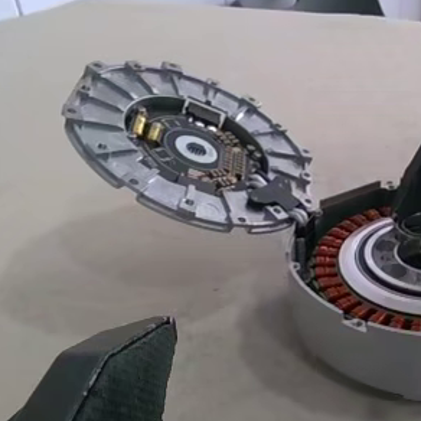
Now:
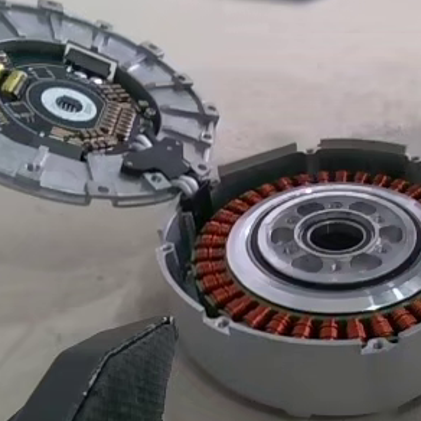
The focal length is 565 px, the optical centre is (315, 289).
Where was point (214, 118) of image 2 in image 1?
[308, 160]
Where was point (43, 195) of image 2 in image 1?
[196, 224]
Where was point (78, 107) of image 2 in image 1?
[203, 151]
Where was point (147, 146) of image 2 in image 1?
[264, 183]
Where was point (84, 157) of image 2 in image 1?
[218, 193]
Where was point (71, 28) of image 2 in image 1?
[188, 85]
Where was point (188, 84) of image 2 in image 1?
[283, 130]
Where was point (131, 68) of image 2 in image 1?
[238, 118]
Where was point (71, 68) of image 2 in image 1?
[192, 119]
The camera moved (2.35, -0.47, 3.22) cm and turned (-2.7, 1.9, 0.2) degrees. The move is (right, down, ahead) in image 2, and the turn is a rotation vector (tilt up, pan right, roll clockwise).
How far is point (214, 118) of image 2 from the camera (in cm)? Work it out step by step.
In image 1: (308, 160)
Lens distortion: small
Corrected for the turn = (308, 160) rotated by (2.7, -1.9, -0.2) degrees = (289, 132)
Disparity in x = 289 - 214 = 75 px
Pixels from centre = 289 - 315 = -26 px
Depth = (focal length · move right - pixels from centre · move ahead) / disparity = (565 · 2.35 - (-26) · 3.22) / 75 = (1327.75 - (-83.72)) / 75 = 1411.47 / 75 = 18.8 cm
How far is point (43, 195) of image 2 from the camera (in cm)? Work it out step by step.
In image 1: (196, 224)
Lens distortion: small
Corrected for the turn = (196, 224) rotated by (2.7, -1.9, -0.2) degrees = (175, 197)
Disparity in x = 175 - 43 = 132 px
Pixels from centre = 175 - 315 = -140 px
Depth = (focal length · move right - pixels from centre · move ahead) / disparity = (565 · 2.35 - (-140) · 3.22) / 132 = (1327.75 - (-450.8)) / 132 = 1778.55 / 132 = 13.5 cm
